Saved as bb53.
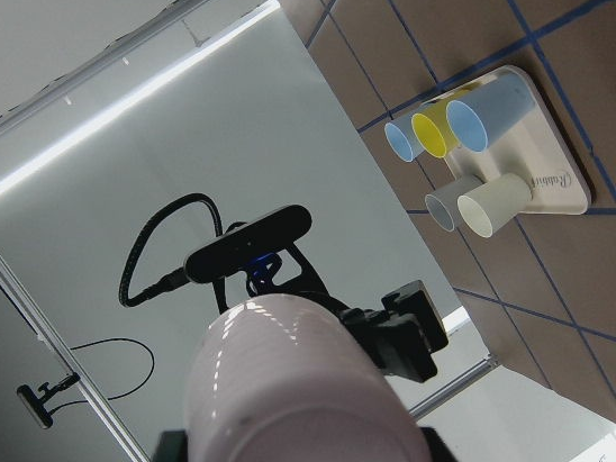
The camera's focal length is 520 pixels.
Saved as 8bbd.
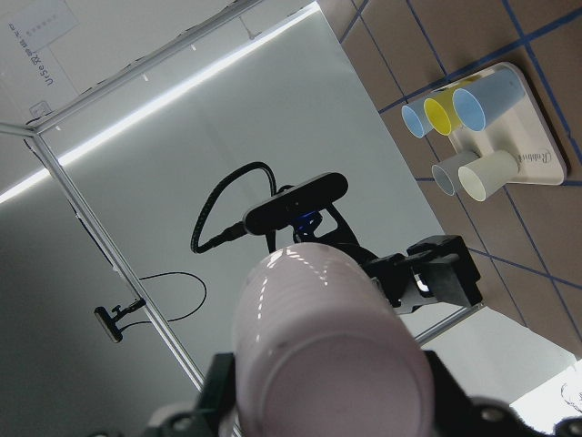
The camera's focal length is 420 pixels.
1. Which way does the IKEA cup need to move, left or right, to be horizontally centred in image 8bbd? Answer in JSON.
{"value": "left"}
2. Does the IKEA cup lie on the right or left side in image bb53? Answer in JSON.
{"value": "right"}
